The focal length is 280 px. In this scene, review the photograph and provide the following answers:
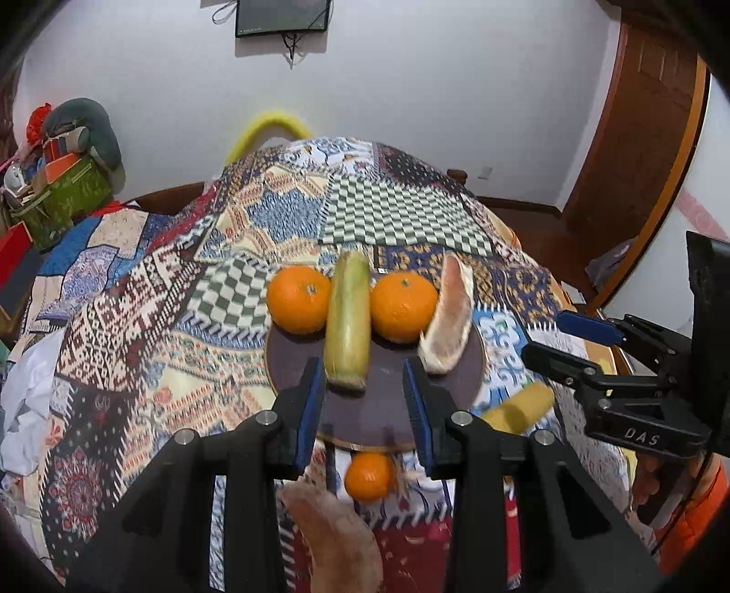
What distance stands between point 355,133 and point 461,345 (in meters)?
1.343

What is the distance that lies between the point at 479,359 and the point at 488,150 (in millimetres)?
1664

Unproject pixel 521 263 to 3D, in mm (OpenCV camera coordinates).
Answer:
(252, -49, 402)

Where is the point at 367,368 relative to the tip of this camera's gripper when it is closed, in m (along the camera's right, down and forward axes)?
(0.001, 0.022, 0.079)

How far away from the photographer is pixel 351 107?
1.144 metres

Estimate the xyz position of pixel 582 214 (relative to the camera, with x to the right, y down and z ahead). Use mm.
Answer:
(1616, -598, 1566)

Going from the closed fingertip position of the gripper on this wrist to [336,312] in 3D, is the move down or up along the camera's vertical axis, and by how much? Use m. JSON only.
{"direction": "up", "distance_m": 0.020}

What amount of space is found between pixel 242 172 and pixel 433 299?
492mm

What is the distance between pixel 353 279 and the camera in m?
0.230

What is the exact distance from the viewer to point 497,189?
1.689m

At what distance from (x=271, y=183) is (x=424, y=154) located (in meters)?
1.255

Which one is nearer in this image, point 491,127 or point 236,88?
point 236,88

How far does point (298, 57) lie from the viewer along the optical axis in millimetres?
893

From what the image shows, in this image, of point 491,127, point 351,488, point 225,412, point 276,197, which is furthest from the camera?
point 491,127

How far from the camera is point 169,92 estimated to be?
80.9 centimetres

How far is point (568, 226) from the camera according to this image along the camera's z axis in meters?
1.737

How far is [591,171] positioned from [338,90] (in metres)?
1.800

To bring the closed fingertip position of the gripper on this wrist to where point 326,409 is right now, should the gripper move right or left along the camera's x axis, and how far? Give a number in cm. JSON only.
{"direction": "left", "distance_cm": 3.0}

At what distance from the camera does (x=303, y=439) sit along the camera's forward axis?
0.243 feet

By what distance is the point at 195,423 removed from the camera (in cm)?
17.4

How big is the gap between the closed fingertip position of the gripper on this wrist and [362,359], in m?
0.078

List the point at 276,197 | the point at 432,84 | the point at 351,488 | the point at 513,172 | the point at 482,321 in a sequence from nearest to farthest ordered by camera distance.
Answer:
1. the point at 351,488
2. the point at 482,321
3. the point at 276,197
4. the point at 432,84
5. the point at 513,172

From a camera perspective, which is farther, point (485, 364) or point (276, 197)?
point (276, 197)

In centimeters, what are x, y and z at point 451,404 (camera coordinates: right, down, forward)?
(2.8, 3.7, 8.5)

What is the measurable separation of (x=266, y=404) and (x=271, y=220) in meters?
0.280

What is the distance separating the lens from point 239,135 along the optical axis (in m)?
1.110

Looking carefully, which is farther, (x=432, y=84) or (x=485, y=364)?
(x=432, y=84)
